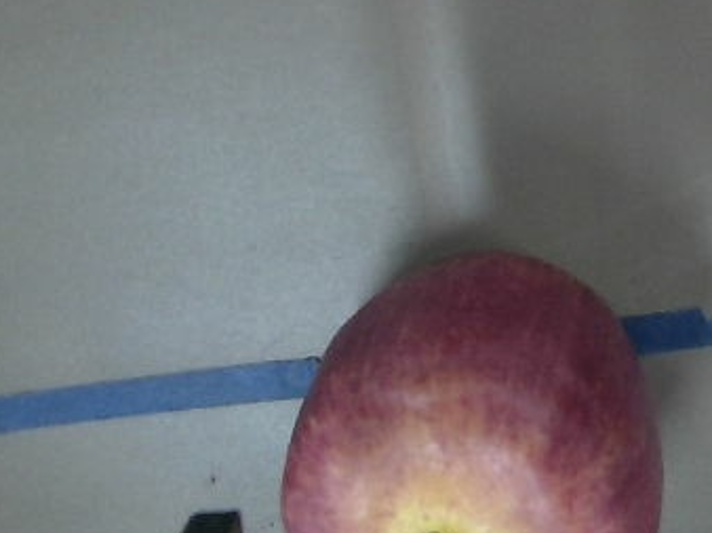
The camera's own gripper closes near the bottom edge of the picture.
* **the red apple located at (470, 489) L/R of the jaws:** left
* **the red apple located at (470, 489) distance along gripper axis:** 8 millimetres
